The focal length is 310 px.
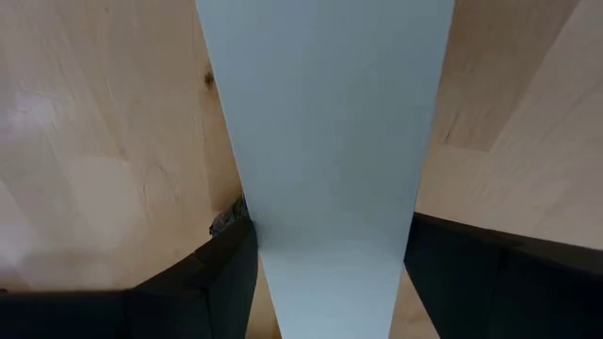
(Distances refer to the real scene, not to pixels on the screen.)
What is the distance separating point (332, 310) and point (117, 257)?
0.17m

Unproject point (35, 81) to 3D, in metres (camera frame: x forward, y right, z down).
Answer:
(0.134, -0.120, -0.040)

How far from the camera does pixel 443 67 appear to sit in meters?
0.11

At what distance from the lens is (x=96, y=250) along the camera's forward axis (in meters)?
0.21

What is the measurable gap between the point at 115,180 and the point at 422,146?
0.16m

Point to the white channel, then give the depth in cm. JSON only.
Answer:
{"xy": [326, 141], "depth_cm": 7.3}

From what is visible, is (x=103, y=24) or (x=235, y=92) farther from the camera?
(x=103, y=24)

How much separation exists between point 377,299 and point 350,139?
68mm

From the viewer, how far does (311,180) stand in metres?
0.08

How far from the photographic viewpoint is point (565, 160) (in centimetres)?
12.6

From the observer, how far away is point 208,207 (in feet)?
0.56

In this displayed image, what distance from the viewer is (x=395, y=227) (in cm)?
8.7

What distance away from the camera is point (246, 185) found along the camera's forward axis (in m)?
0.08

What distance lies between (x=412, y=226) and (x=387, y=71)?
1.92 inches

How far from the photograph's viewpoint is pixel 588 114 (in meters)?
0.11

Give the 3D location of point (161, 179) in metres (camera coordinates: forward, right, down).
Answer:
(0.162, -0.076, 0.004)

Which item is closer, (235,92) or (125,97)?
(235,92)

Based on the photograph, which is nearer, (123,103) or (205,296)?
(205,296)
